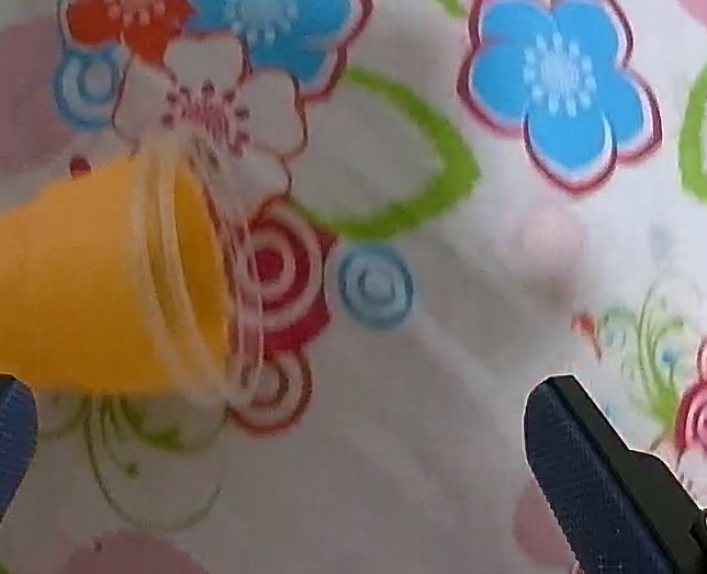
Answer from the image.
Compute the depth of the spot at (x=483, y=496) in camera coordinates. 0.211 metres
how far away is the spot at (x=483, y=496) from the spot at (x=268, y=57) 0.168 metres
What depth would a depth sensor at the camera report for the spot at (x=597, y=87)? 0.236 metres
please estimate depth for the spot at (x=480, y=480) 0.212 metres
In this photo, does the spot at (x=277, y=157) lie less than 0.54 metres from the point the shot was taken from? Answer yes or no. yes
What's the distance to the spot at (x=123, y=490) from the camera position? 0.205 metres
